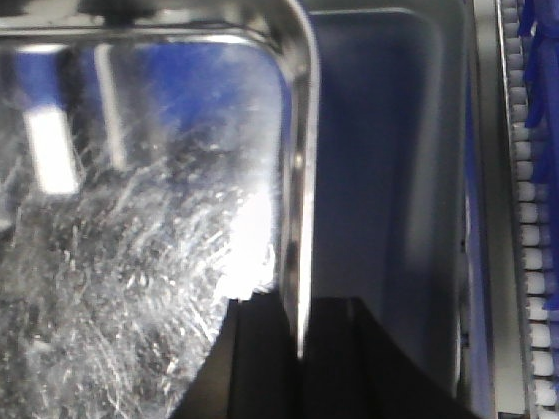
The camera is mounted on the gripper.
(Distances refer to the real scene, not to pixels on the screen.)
<question>Tell me the distance between pixel (43, 302) and pixel (182, 98). Use a full sentence.</question>
<answer>distance from pixel (43, 302) to pixel (182, 98) is roughly 0.092 meters</answer>
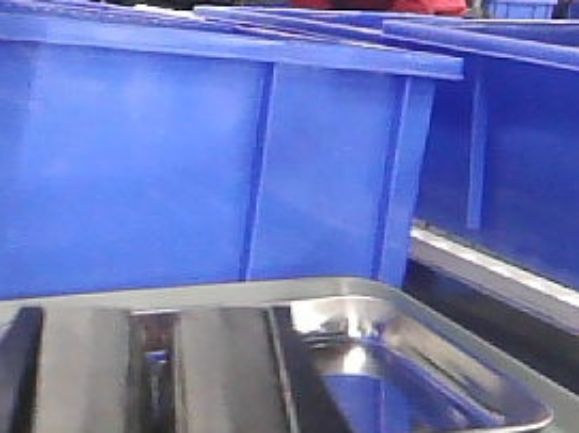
<question>Tell me the distance between the small tray seen at (419, 380) and pixel (227, 372). Use a full sentence.</question>
<answer>distance from the small tray seen at (419, 380) to pixel (227, 372) is roughly 0.500 meters</answer>
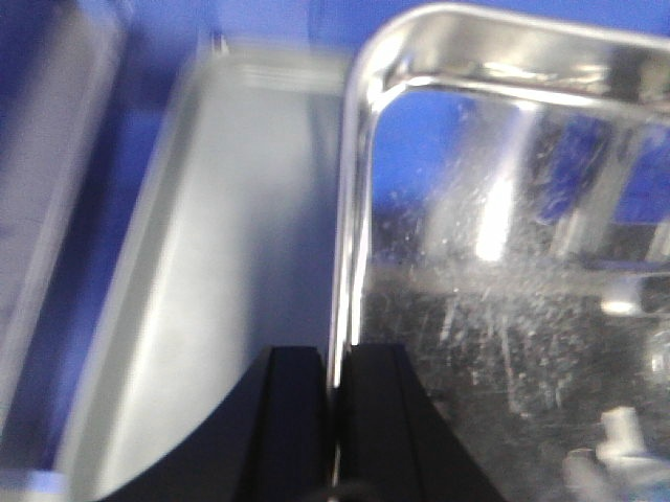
<question>Tell me the distance between pixel (351, 126) and the shiny silver tray seen at (504, 272). Use a full sentence.</question>
<answer>distance from pixel (351, 126) to the shiny silver tray seen at (504, 272) is roughly 0.068 meters</answer>
